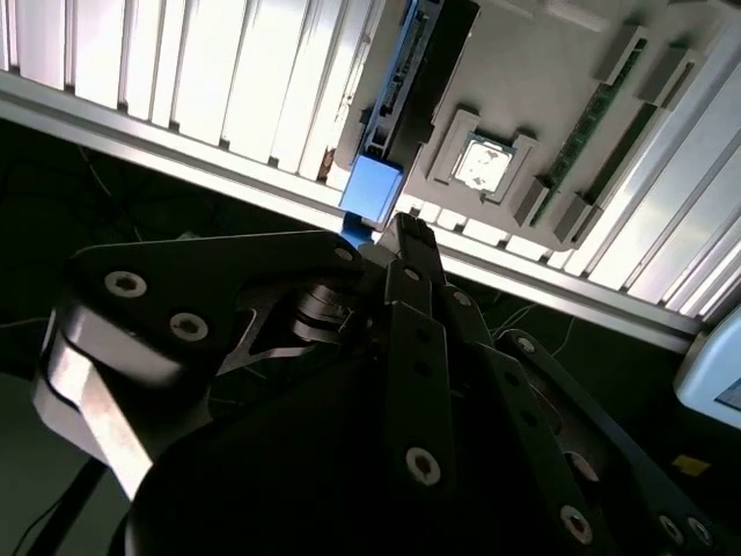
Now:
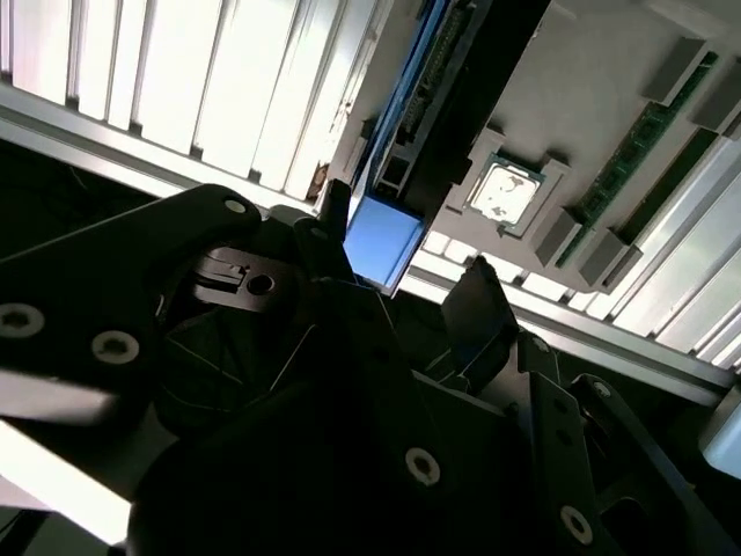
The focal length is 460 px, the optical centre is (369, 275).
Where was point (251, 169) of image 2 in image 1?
[270, 156]
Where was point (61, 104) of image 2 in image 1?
[113, 108]
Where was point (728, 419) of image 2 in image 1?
[694, 364]
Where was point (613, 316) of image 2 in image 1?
[587, 273]
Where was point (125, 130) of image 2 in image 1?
[166, 127]
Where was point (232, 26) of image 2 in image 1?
[251, 37]
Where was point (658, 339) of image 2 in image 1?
[629, 292]
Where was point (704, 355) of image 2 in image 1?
[672, 305]
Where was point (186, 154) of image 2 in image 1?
[216, 145]
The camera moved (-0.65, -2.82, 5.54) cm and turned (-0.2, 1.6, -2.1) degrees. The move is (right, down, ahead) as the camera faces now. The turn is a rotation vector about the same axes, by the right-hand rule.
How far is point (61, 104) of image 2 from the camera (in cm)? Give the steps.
Same point in image 1: (113, 108)
Lens distortion: small
Without the rotation = (113, 108) rotated by (0.2, -1.6, 2.1) degrees = (102, 94)
Parallax in x = 102 - 61 = 41 px
Pixels from centre = 102 - 369 = -267 px
Depth = (focal length * move right - pixels from centre * move ahead) / parallax = (460 * (-0.65) - (-267) * 5.54) / 41 = (-299 - (-1479.18)) / 41 = 1180.18 / 41 = 28.8 cm
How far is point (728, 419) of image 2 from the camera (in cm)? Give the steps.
Same point in image 1: (694, 364)
Lens distortion: small
Without the rotation = (694, 364) rotated by (0.2, -1.6, 2.1) degrees = (672, 372)
Parallax in x = 672 - 728 = -56 px
Pixels from centre = 672 - 369 = 303 px
Depth = (focal length * move right - pixels from centre * move ahead) / parallax = (460 * (-0.65) - 303 * 5.54) / (-56) = (-299 - 1678.62) / (-56) = -1977.62 / (-56) = 35.3 cm
